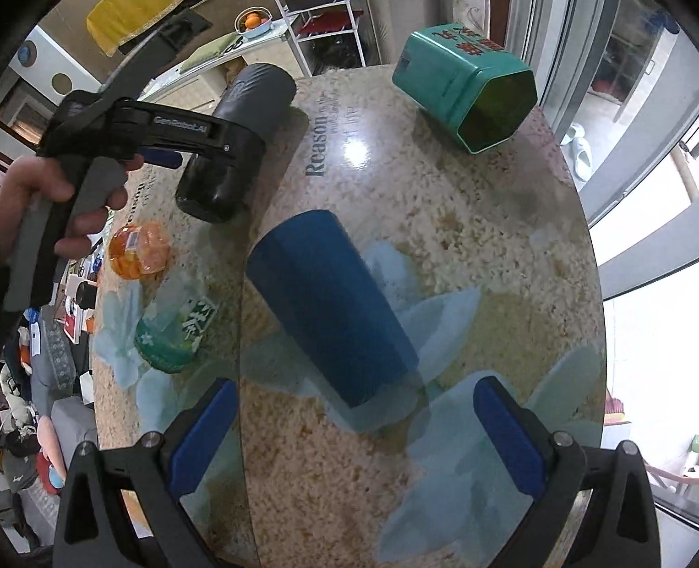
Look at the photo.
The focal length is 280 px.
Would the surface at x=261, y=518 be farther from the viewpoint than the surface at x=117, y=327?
No
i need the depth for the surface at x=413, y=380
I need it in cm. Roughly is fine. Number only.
20
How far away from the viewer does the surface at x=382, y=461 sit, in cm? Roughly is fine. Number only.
18
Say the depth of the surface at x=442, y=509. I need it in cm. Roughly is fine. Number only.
16
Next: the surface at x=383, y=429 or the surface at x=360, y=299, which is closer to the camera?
surface at x=360, y=299
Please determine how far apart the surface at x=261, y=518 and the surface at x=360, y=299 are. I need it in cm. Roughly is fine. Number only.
24
